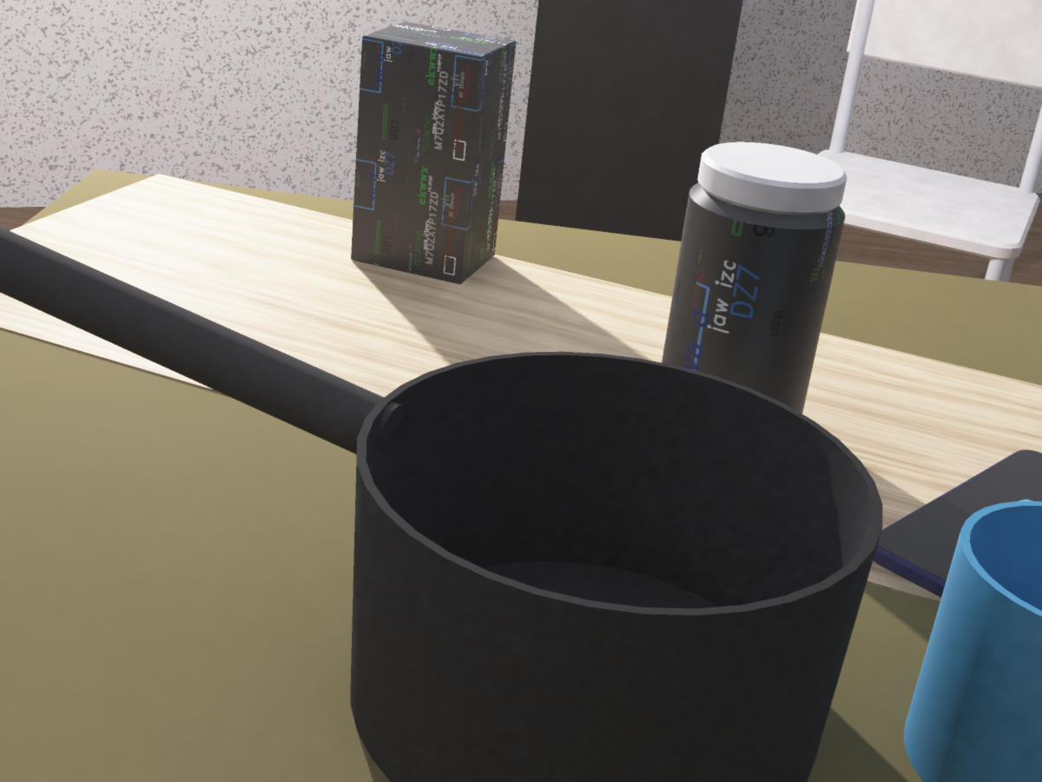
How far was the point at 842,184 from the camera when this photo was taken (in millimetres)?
610

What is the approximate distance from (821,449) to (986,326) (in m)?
0.429

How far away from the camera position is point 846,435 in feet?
2.251

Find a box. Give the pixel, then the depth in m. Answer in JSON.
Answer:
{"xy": [431, 149], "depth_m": 0.791}

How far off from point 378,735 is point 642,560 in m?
0.153

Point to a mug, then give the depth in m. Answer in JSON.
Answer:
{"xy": [985, 657], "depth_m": 0.422}

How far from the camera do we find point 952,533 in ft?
1.935

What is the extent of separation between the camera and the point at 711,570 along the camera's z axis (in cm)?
52.7

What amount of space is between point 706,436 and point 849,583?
0.420 feet

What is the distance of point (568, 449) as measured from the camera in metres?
0.525

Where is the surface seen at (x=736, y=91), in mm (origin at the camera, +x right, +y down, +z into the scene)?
(618, -857, 3847)

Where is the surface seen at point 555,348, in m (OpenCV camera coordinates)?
(0.019, -0.023, 0.747)

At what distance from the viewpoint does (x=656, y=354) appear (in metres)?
0.754

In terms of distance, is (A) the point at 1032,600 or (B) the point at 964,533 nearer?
(B) the point at 964,533

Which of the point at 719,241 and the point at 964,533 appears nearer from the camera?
the point at 964,533

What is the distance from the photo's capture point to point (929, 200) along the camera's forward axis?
2507mm

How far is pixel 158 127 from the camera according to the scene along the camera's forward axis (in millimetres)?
3327

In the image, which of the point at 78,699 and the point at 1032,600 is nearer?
the point at 78,699

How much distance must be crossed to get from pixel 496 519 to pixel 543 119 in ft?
9.158
